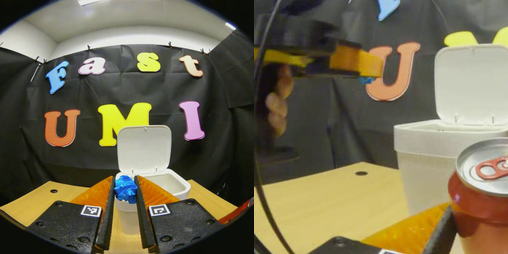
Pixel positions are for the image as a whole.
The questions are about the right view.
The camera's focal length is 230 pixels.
For the log: distance between the wooden table located at <334, 203> and the open lid located at <475, 84>?
24.1 inches.

Compared with the bin located at <431, 164>, is the wooden table located at <334, 203> farther from the camera? Write 1 for yes and 0 for no.
1

Find the real distance, not the image one, between the red pop can located at <505, 228> and the spot at pixel <358, 6>.
59.2 inches.

Can you tell how far the spot at pixel <390, 72> is from the camera?
42.5 inches.

If I'm looking through this camera, how far away is the open lid located at <475, 84>?
18.4 inches.

